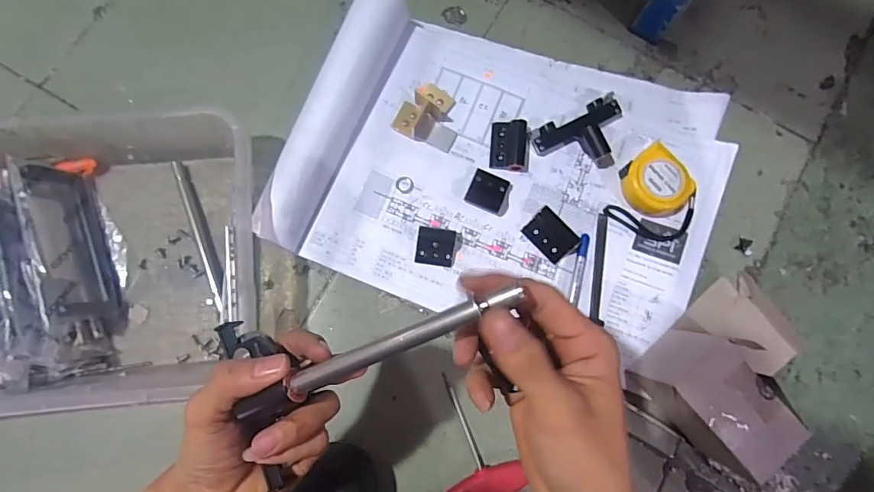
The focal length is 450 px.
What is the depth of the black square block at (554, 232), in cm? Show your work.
Edge pixels: (532, 217), (569, 254)
Actual span ≈ 5.7 cm
Apparent span = √((569 − 532)² + (254 − 217)²) = 52 px
Depth = focal length × actual span ÷ apparent span = 450 × 5.7 ÷ 52 = 49.3 cm
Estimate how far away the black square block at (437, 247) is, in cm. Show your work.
Edge pixels: (416, 241), (460, 248)
Actual span ≈ 4.7 cm
Apparent span = √((460 − 416)² + (248 − 241)²) = 45 px
Depth = focal length × actual span ÷ apparent span = 450 × 4.7 ÷ 45 = 47.0 cm
